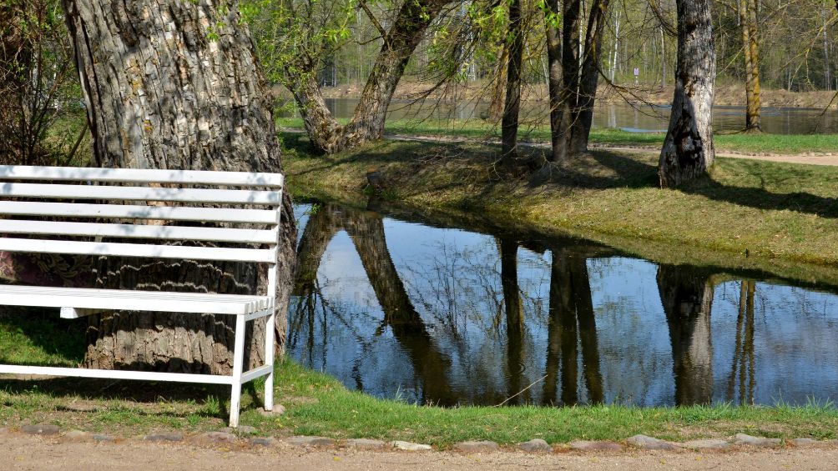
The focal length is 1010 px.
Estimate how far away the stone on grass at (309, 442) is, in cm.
500.0
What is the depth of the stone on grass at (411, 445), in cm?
496.1
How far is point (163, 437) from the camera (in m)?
5.014
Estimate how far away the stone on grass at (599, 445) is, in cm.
502.3
